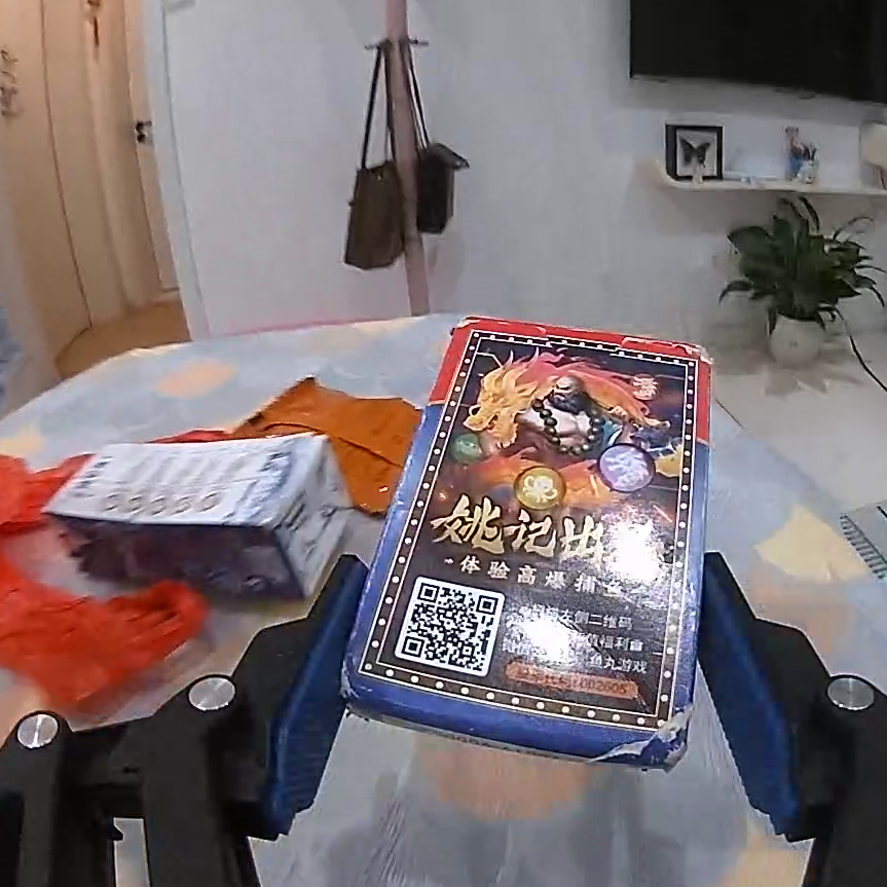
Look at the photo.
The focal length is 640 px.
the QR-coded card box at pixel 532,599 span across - 5.8 cm
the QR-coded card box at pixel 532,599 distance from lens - 10.6 cm
